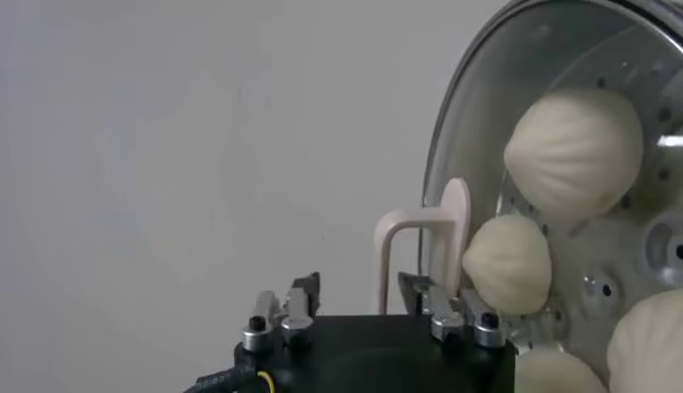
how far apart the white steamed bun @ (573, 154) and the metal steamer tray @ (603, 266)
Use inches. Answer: 2.9in
